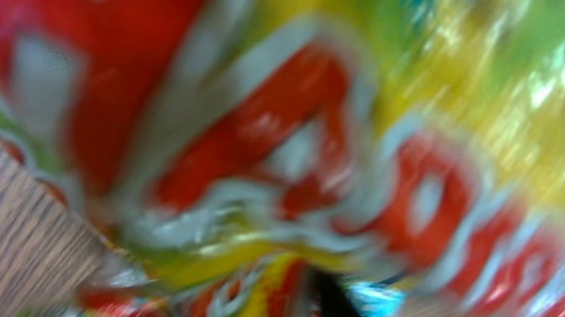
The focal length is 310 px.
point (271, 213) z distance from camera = 107 millimetres
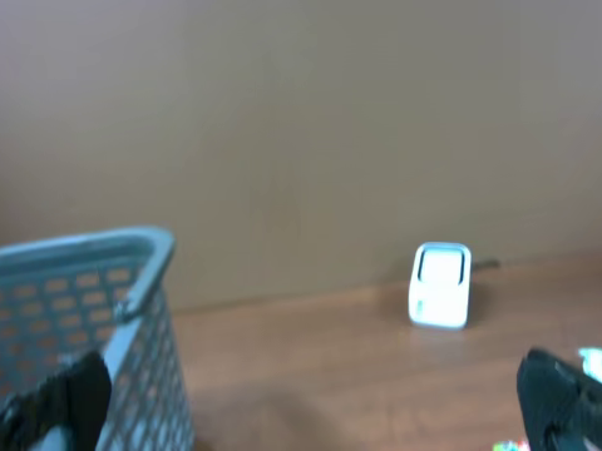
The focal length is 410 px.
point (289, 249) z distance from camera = 737 millimetres
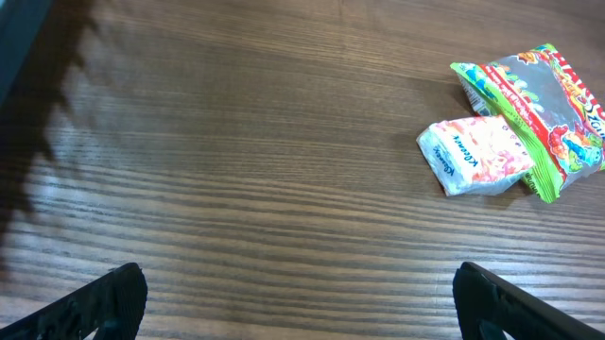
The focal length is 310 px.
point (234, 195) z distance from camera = 208 millimetres
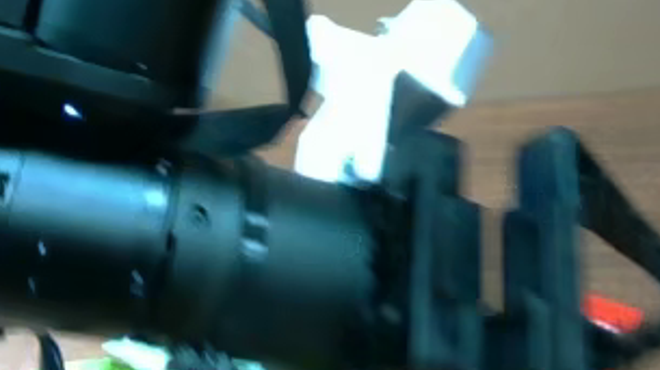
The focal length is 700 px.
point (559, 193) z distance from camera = 158 millimetres
